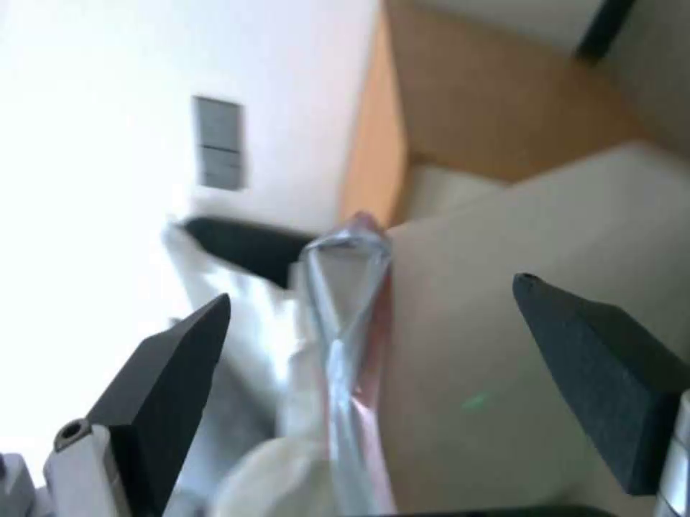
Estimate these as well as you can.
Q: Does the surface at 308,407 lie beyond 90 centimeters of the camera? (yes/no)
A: No.
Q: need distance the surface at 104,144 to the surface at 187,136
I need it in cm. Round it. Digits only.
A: 18
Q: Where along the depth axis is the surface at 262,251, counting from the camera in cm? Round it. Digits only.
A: 88
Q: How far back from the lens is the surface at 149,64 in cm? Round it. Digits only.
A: 65
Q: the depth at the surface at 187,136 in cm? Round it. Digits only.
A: 74
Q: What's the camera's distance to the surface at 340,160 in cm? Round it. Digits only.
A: 79
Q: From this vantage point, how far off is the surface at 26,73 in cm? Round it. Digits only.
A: 65
